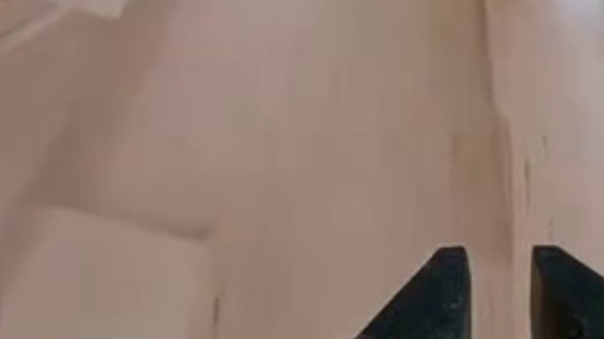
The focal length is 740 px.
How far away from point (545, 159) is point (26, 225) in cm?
17.6

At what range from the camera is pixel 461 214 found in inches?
9.41

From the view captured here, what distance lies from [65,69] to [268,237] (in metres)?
0.08

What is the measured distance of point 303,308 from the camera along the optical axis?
20.0 centimetres

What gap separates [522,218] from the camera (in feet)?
0.81

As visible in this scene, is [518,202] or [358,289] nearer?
[358,289]

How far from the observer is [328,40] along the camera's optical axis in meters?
0.28

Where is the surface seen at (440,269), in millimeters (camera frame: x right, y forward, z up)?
(18, 95, -13)

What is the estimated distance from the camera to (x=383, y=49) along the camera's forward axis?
0.29m

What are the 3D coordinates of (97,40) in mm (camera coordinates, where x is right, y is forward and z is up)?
(-62, 245, 40)

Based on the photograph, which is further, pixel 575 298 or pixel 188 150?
pixel 188 150

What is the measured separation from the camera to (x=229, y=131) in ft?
0.77

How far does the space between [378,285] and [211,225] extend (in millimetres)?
49

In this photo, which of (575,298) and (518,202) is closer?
(575,298)

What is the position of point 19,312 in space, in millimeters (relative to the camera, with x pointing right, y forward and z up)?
(-62, 180, -32)

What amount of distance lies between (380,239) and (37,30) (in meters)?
0.12

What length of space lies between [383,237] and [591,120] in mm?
129

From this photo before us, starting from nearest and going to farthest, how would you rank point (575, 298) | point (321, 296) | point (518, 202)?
1. point (575, 298)
2. point (321, 296)
3. point (518, 202)

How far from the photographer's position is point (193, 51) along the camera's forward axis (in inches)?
10.01

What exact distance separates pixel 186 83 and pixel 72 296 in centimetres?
8.3

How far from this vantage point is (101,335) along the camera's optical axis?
0.18m

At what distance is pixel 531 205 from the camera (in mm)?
252

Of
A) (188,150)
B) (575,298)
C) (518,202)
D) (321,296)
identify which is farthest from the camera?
(518,202)
